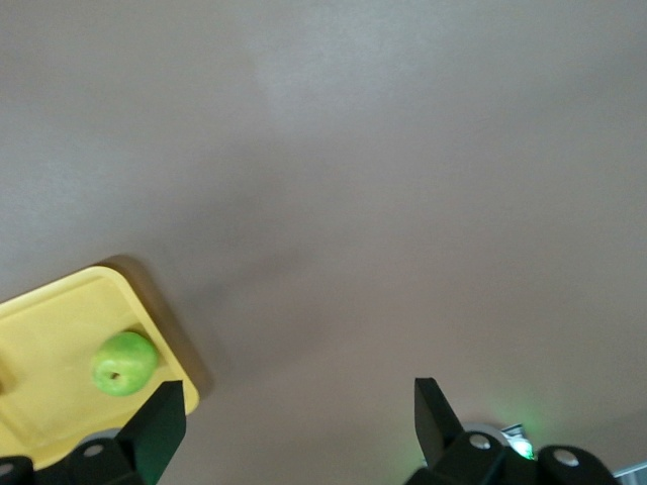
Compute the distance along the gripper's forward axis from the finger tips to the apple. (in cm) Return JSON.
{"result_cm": 33.2}
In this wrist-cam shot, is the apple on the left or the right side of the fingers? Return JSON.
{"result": "left"}
